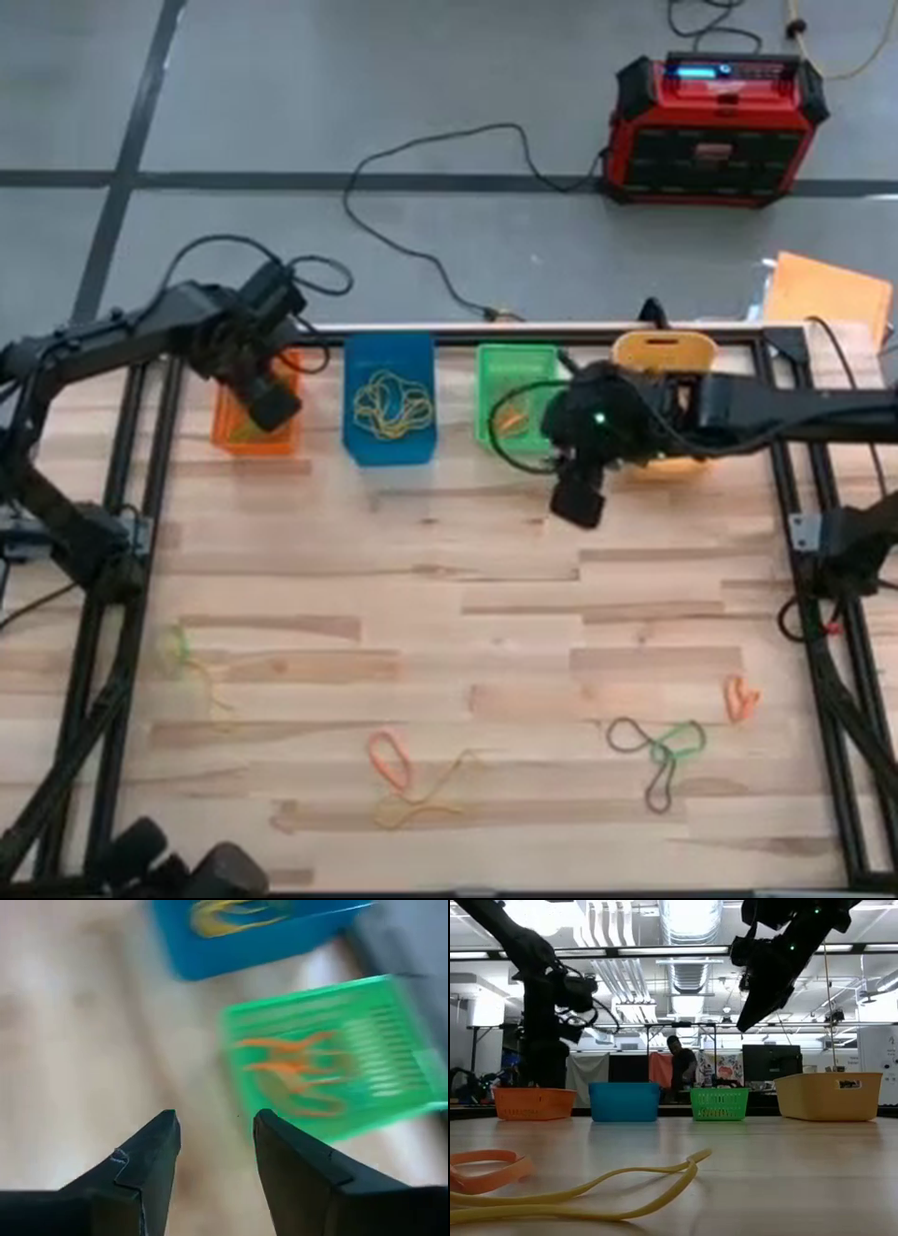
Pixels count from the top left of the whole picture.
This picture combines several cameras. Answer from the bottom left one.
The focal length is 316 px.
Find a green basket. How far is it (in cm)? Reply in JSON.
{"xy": [338, 1058], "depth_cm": 28.6}
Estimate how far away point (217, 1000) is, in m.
0.295
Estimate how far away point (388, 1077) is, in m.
0.270
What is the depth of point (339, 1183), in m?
0.061
